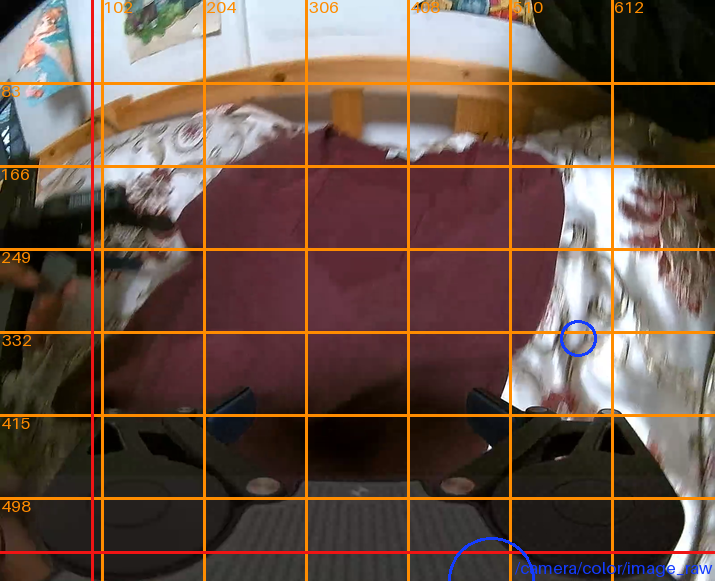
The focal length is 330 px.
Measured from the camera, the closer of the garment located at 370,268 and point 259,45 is the garment located at 370,268.
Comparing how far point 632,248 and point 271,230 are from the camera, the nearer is point 632,248.
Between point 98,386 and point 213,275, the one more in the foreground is point 98,386.
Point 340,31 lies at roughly 0.395 m from the camera.
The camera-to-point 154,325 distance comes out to 0.269 m.
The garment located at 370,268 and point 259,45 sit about 0.491 m from each other.
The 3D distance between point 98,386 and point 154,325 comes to 0.083 m.
